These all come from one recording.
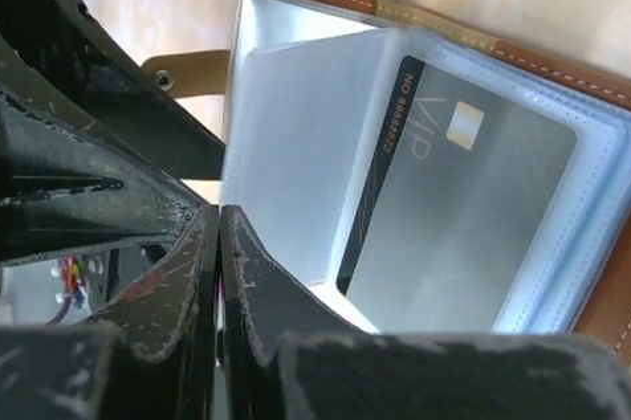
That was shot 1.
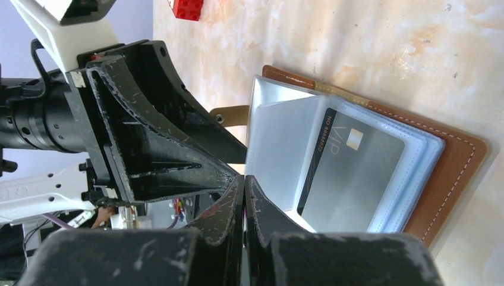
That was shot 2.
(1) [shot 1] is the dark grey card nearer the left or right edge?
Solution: right
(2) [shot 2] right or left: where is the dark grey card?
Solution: right
